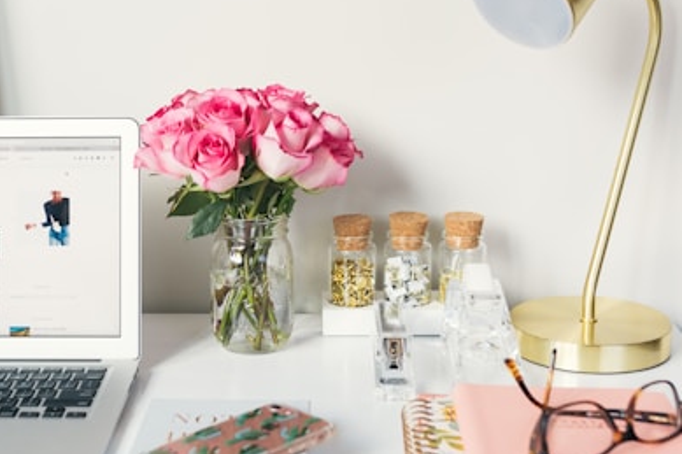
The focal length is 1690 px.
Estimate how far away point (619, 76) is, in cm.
167.5
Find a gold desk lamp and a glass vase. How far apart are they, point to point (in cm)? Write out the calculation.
Gold desk lamp: pixel (547, 18), depth ≈ 147.3 cm
Glass vase: pixel (251, 284), depth ≈ 161.1 cm
Difference across the image ≈ 35.1 cm
Depth difference = 161.1 − 147.3 = 13.8 cm
Distance = √(difference across the image² + depth difference²) = √(35.1² + 13.8²) = 37.7 cm
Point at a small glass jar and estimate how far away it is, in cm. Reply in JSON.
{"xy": [407, 260], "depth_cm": 166.0}
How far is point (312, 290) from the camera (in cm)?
175.2
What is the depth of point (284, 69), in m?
1.701
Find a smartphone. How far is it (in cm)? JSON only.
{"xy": [235, 446], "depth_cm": 132.2}
